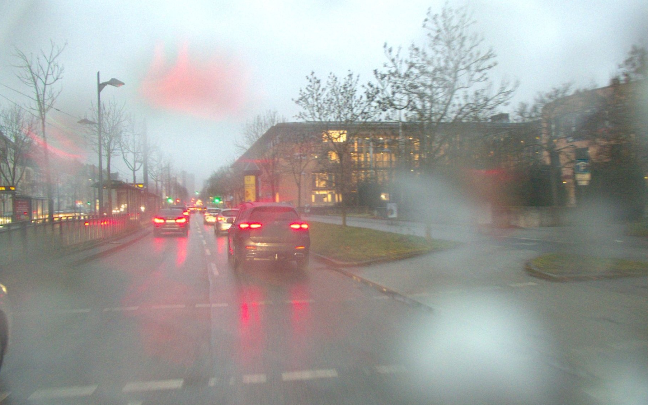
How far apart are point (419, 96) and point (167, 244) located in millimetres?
17720

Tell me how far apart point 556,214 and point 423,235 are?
44.3 ft

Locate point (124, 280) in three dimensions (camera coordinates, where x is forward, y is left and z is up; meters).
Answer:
(12.60, 4.33, -1.62)

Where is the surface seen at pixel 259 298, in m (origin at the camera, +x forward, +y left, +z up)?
(13.17, 1.46, -2.10)

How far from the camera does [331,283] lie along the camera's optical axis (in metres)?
13.4

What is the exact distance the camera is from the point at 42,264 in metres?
14.2

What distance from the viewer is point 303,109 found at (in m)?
32.0

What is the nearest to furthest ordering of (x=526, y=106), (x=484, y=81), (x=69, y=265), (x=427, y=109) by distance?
(x=69, y=265), (x=427, y=109), (x=484, y=81), (x=526, y=106)

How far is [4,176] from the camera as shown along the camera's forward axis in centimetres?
5000

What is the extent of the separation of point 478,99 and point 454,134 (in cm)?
140

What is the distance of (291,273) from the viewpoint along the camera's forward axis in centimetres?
1343

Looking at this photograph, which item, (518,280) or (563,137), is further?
(563,137)

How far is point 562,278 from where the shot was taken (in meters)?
10.6

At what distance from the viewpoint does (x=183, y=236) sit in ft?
103

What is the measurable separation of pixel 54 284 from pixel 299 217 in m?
5.44

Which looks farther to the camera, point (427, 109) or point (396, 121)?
point (396, 121)

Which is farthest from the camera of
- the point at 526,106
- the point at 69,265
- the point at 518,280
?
the point at 526,106

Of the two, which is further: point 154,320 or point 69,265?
point 69,265

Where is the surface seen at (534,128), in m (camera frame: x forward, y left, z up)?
(33.29, -12.09, 4.03)

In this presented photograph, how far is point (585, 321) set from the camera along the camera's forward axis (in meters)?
7.60

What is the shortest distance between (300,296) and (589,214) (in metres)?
24.5

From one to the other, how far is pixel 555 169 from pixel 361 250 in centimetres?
1852

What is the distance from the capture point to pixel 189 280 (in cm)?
1275
